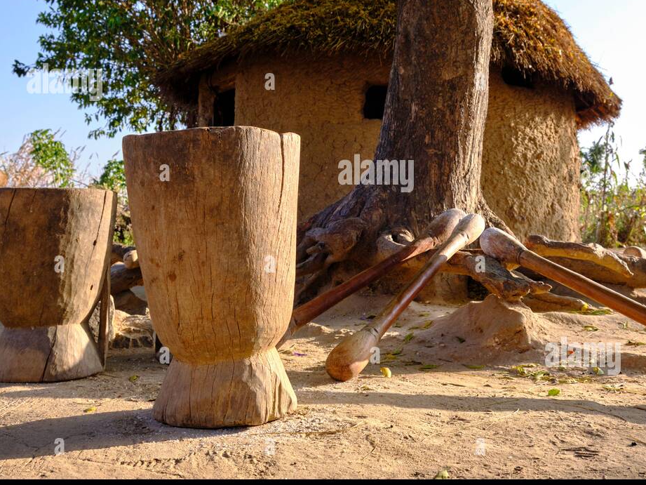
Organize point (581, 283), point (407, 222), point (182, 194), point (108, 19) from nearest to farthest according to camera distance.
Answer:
point (182, 194) < point (581, 283) < point (407, 222) < point (108, 19)

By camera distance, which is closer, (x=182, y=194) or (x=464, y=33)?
(x=182, y=194)

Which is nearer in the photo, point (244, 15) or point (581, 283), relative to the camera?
point (581, 283)

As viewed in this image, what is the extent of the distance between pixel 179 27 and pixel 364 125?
652cm

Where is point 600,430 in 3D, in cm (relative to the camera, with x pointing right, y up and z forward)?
(92, -63, 212)

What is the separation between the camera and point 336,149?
6072mm

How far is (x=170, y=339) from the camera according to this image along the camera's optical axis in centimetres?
226

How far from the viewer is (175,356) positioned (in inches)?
92.4

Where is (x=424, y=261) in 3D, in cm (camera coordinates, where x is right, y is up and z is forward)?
(56, -10, 353)

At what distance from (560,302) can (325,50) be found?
3.26 metres

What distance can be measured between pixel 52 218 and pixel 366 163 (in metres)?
3.50

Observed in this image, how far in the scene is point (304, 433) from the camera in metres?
2.15

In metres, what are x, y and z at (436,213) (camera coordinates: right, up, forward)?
(0.77, 0.19, 4.30)

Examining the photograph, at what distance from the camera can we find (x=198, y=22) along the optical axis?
1133 centimetres

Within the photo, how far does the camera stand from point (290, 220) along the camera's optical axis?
2292 mm

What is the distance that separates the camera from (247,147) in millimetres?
2091

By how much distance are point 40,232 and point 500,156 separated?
13.8ft

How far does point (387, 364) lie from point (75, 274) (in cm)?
153

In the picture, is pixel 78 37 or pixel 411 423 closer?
pixel 411 423

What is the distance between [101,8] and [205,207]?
10.4 meters

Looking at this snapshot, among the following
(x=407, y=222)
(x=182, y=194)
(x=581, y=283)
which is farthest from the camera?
(x=407, y=222)

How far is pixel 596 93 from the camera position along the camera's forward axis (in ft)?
20.7

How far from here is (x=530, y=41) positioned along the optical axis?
575 centimetres
